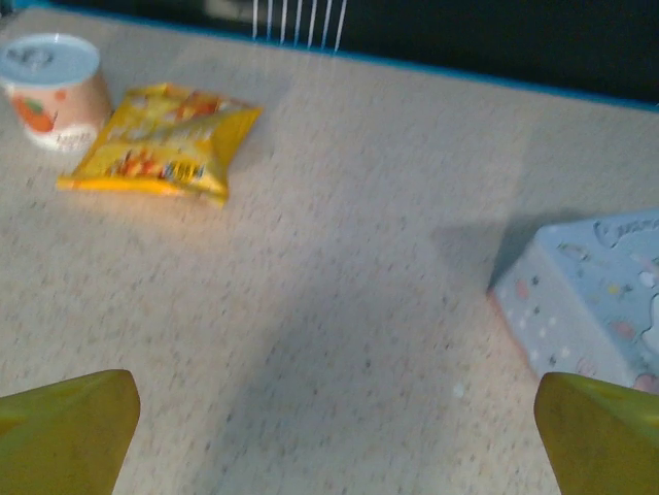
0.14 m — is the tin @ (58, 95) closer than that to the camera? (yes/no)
no
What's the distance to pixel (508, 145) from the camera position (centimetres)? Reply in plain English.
The camera sees pixel (508, 145) at a depth of 45.8 cm.
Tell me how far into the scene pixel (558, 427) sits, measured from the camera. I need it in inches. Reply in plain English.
The camera sees pixel (558, 427) at a depth of 3.3 in.
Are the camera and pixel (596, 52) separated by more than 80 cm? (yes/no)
no
